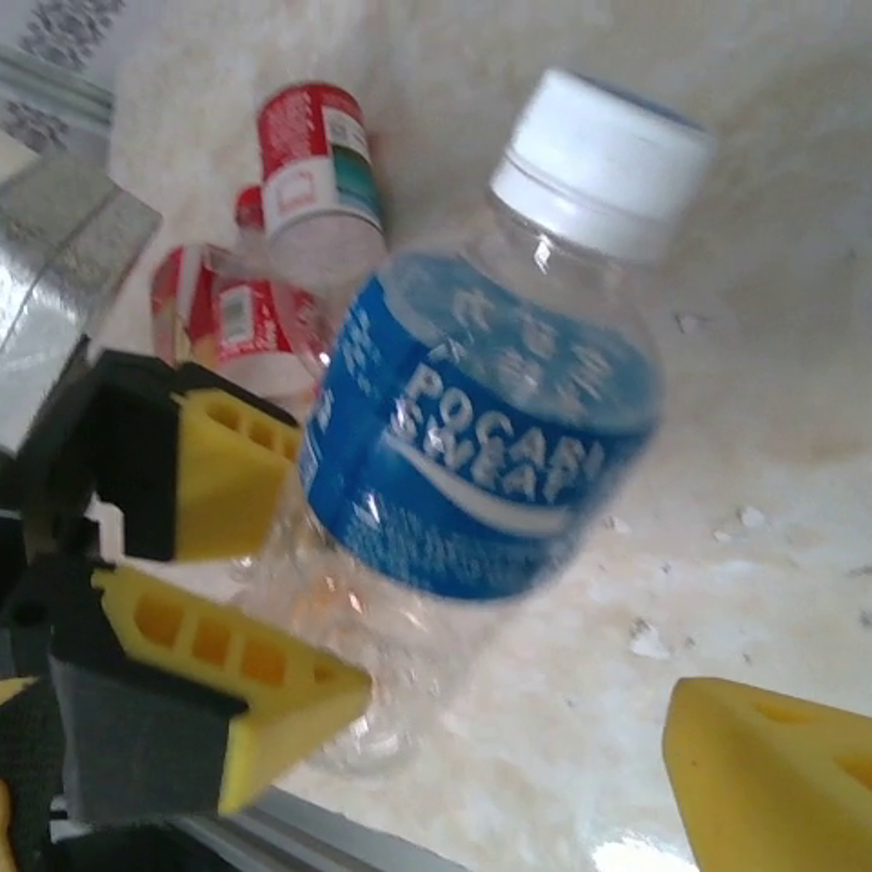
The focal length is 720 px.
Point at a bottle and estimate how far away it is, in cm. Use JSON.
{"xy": [485, 413], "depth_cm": 11.6}
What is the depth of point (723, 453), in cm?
24.1
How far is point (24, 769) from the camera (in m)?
0.085
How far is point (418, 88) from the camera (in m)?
0.397
